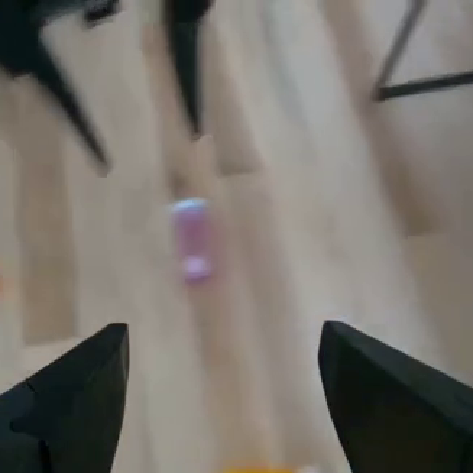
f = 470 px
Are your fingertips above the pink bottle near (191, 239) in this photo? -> No.
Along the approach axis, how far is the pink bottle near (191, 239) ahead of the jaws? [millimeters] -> 274 millimeters.
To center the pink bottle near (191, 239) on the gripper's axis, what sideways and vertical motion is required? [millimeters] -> Left 4 millimeters; down 63 millimeters.
